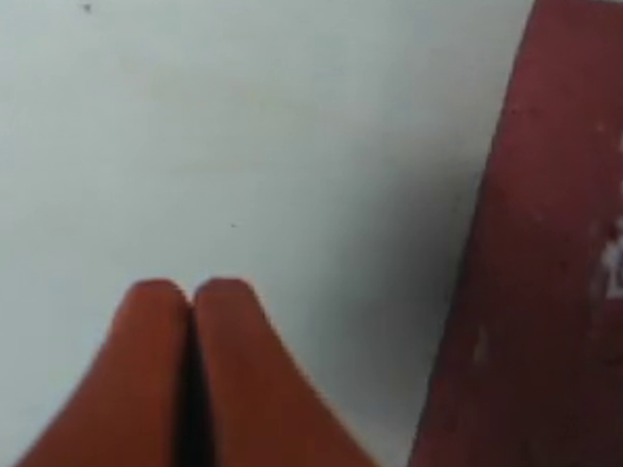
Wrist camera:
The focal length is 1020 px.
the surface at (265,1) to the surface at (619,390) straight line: 3 inches.
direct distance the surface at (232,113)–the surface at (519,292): 2 inches.
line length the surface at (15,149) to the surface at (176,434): 4 inches.
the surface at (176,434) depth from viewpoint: 4 inches.
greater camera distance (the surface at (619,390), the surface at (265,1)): The surface at (265,1).
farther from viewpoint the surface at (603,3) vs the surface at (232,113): The surface at (232,113).
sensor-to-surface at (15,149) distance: 7 inches.
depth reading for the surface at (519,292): 6 inches.
